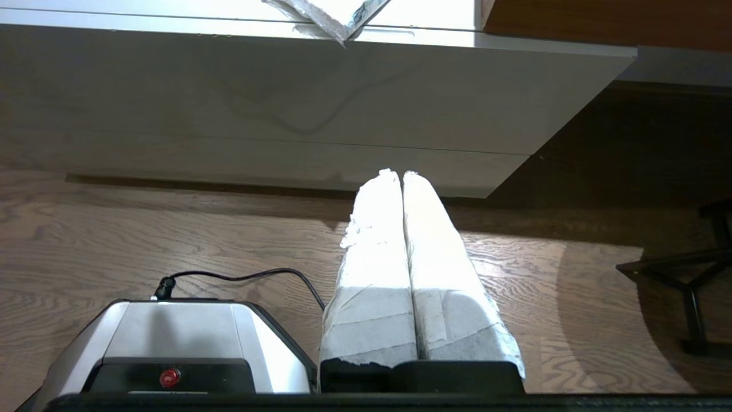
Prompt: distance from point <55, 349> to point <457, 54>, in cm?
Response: 105.3

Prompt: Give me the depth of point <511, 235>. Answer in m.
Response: 0.889

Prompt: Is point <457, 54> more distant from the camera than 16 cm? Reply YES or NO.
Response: YES.

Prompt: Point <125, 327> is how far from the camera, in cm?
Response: 62.5

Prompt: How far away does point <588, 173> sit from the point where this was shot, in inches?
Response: 36.7

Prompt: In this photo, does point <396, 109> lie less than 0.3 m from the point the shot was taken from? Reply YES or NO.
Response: NO.

